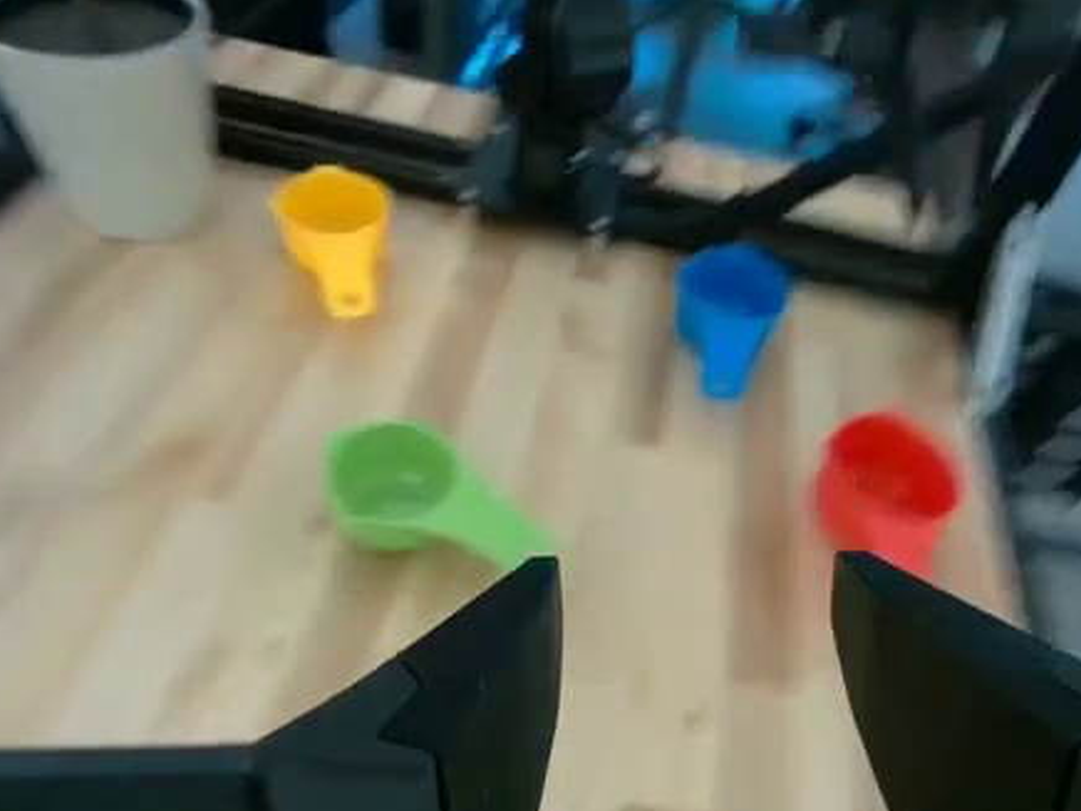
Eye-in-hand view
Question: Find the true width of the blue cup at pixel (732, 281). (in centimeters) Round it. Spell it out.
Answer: seven centimetres

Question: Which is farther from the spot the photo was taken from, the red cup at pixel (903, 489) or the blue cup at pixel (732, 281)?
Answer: the blue cup

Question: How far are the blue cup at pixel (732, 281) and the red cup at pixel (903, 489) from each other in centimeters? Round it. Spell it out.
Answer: twenty centimetres

